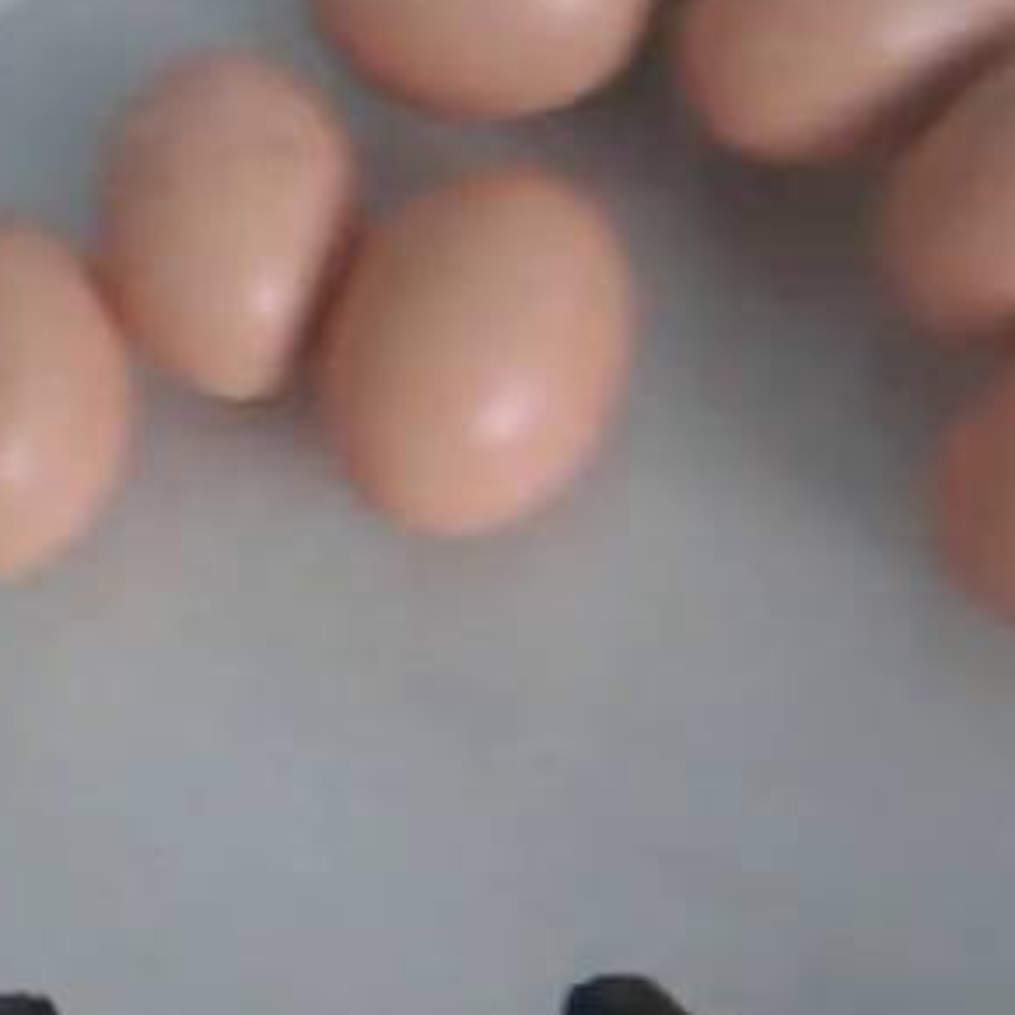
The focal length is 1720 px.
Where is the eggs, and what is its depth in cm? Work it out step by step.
Pixel: (470, 348)
Edge pixels: (474, 180), (474, 533)
Apparent span = 533 − 180 = 353 px
Real span ≈ 5.2 cm
Depth = focal length × real span / apparent span = 1720 × 5.2 / 353 = 25.3 cm
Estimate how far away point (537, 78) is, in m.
0.264
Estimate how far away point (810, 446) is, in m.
0.271
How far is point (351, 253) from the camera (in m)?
0.260
